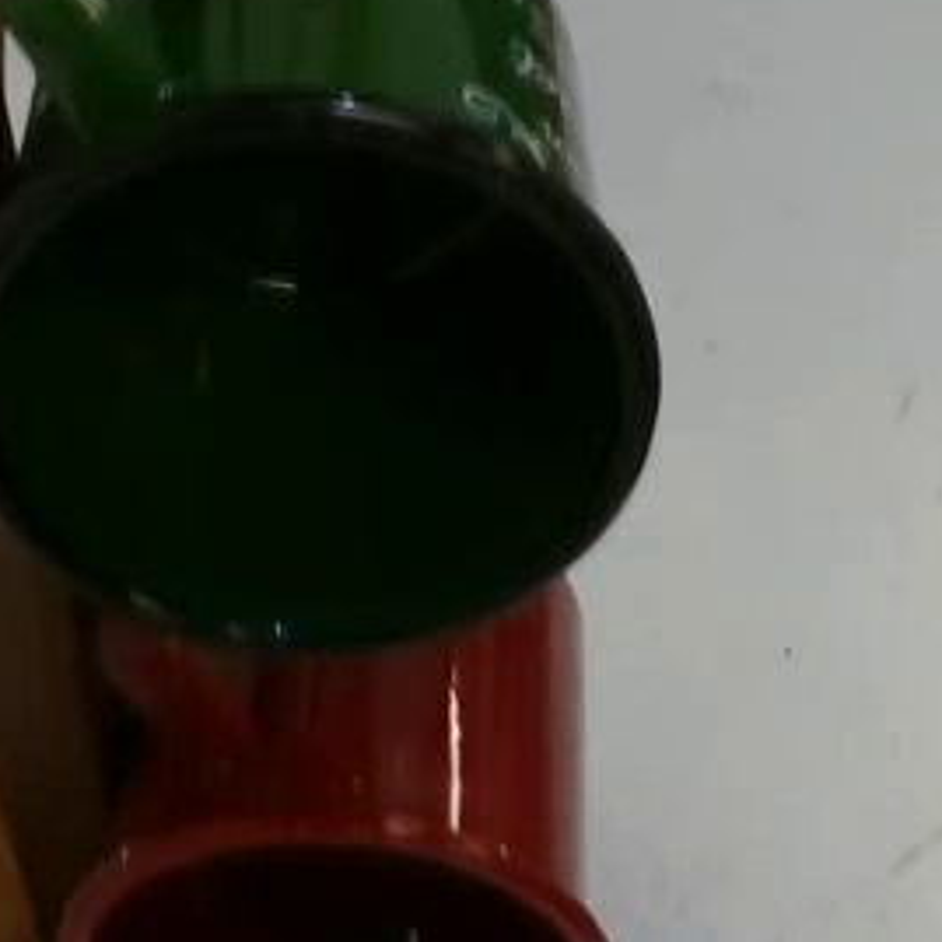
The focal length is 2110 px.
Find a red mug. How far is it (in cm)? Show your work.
Location: (320, 803)
Edges: (90, 877), (579, 842)
Size in pixels = √((579 − 90)² + (877 − 842)²) = 490 px
True size ≈ 8.4 cm
Distance from the camera = focal length × true size / size in pixels = 2110 × 8.4 / 490 = 36.2 cm
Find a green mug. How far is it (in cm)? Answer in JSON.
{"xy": [302, 355], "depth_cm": 32.2}
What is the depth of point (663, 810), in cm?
49.8
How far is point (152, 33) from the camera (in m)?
0.246
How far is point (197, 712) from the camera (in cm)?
35.6
